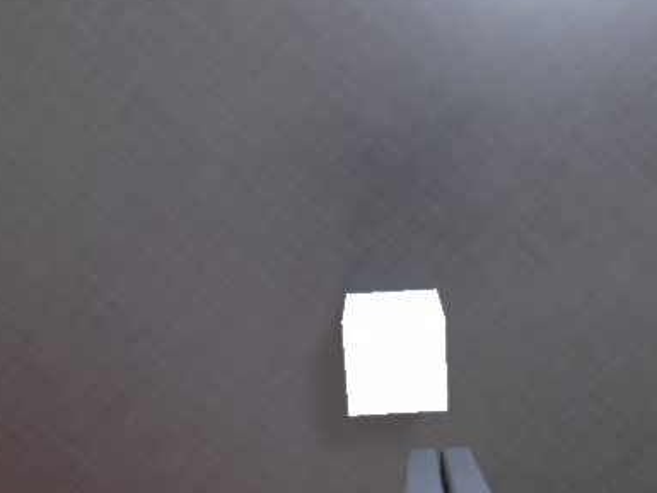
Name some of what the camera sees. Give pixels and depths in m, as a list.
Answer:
- cube (395, 352): 0.207 m

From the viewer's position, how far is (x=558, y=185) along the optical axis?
22.3cm

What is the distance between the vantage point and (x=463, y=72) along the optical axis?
219mm

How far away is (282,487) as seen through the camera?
252 millimetres

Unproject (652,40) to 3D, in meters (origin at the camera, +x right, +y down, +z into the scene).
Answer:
(0.100, -0.064, 0.212)

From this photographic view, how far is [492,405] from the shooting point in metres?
0.240

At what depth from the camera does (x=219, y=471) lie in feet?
0.828

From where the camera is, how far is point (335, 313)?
23.7cm

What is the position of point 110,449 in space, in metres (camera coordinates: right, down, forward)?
(-0.076, 0.072, 0.253)

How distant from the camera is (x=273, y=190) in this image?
0.230 metres

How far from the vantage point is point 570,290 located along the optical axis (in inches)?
9.06
